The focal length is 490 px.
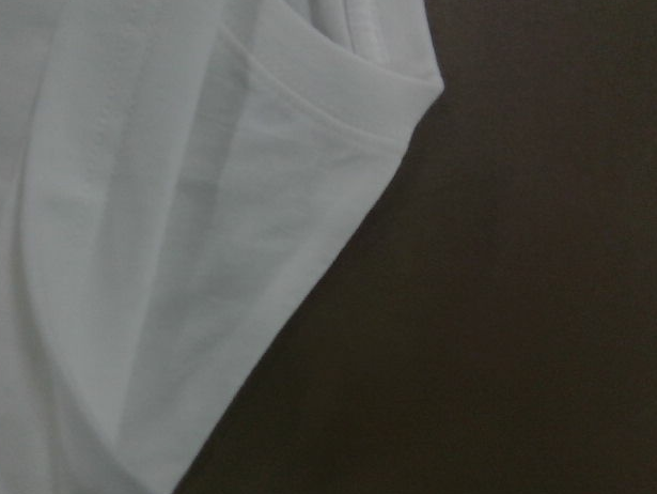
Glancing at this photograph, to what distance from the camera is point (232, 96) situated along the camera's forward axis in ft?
0.49

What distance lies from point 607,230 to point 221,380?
0.15m

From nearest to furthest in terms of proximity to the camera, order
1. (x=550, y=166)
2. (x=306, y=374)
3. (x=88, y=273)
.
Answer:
(x=88, y=273), (x=306, y=374), (x=550, y=166)

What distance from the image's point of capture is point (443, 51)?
171mm

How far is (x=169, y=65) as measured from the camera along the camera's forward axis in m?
0.14

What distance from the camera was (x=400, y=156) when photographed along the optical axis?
163 millimetres

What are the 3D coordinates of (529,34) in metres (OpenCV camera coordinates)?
(0.073, -0.077, 0.179)

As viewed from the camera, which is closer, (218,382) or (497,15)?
(218,382)

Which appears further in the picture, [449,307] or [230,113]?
[449,307]

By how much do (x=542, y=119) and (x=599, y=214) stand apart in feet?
0.14

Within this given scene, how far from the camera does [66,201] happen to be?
13.9 cm

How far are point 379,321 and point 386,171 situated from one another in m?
0.05

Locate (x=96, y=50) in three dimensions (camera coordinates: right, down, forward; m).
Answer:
(-0.066, -0.056, 0.140)

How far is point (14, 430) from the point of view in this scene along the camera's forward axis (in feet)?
0.45

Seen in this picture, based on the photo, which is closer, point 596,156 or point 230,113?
point 230,113

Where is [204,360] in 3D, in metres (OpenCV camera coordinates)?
(-0.038, 0.035, 0.151)

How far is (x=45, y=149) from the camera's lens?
138 mm

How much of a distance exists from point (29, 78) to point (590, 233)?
0.19m

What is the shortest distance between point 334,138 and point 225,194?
3.9cm

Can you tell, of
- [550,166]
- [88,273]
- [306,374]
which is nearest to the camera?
[88,273]

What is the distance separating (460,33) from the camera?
6.77 inches

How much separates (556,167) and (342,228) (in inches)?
3.39

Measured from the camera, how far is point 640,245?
194 millimetres
